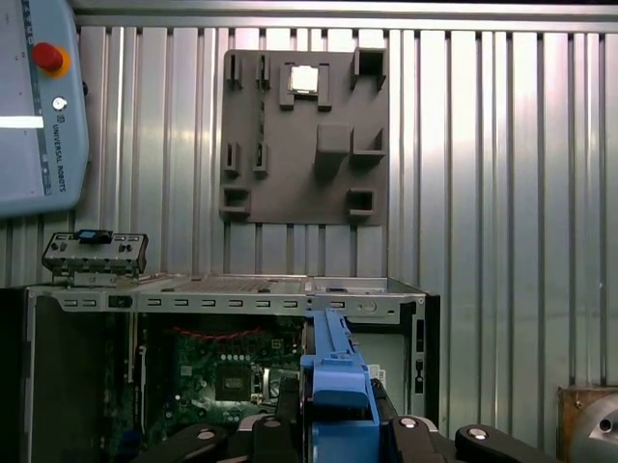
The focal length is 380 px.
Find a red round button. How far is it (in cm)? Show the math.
Position in the image: (48, 58)
Endpoints: (38, 66), (56, 48)
Span in the image = √((56 − 38)² + (66 − 48)²) = 25 px
True span ≈ 2.8 cm
Depth = focal length × true span / span in the image = 380 × 2.8 / 25 = 42.6 cm
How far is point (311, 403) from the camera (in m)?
0.12
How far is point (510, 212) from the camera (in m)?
0.48
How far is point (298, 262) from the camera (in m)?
0.48
